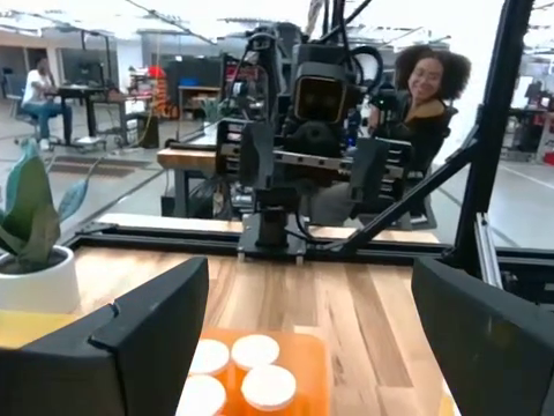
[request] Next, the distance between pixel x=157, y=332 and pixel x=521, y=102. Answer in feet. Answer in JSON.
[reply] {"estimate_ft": 19.4}
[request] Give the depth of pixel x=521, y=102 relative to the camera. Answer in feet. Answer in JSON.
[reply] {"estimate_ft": 15.8}
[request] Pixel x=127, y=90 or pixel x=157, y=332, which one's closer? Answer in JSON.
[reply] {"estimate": "pixel x=157, y=332"}
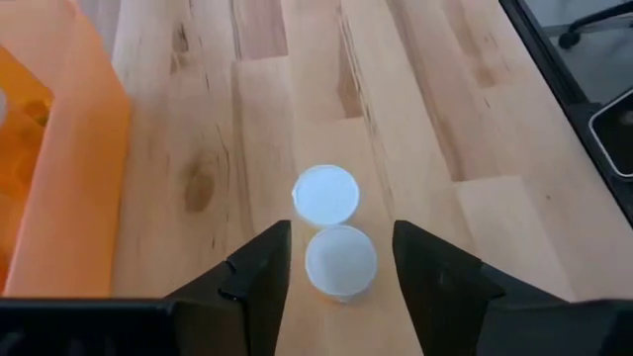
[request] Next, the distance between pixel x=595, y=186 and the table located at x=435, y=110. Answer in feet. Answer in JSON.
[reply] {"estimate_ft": 0.4}
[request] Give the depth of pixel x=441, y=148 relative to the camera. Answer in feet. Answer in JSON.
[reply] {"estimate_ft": 0.7}
